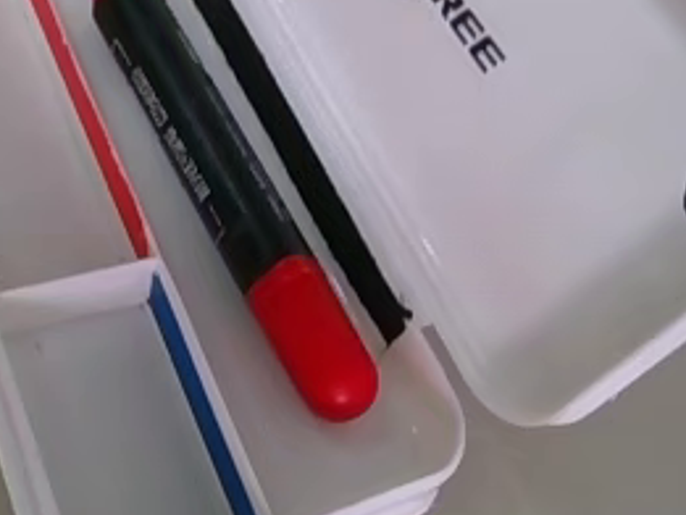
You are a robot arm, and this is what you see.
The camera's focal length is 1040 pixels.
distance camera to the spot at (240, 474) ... 0.20 m
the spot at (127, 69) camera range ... 0.25 m
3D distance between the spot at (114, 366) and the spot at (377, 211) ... 0.07 m
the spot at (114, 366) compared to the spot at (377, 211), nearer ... the spot at (114, 366)
